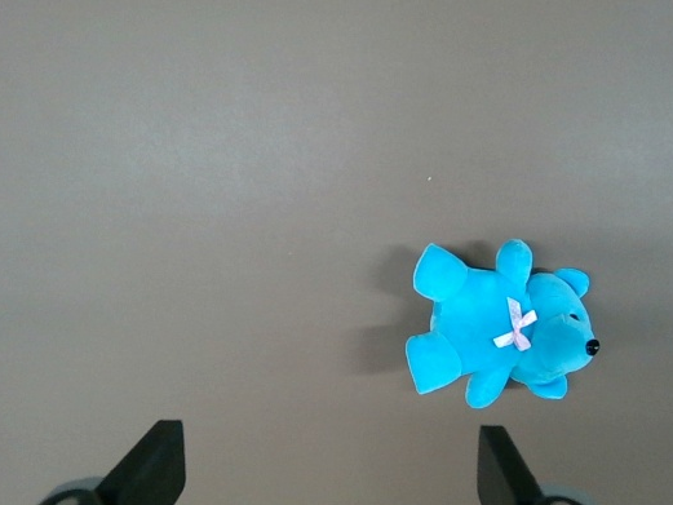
Let me check the distance from the spot at (358, 315) to the spot at (585, 198). (in centimetres) Round it. -> 27
Along the viewing direction, how far away is the spot at (297, 234) (centimetres)? Round it. -> 55
From where this photo was taken, how far away is the spot at (585, 198) (centimetres)? Round it. -> 51
Report the depth value at the spot at (22, 477). (in centimetres) Round it. -> 62
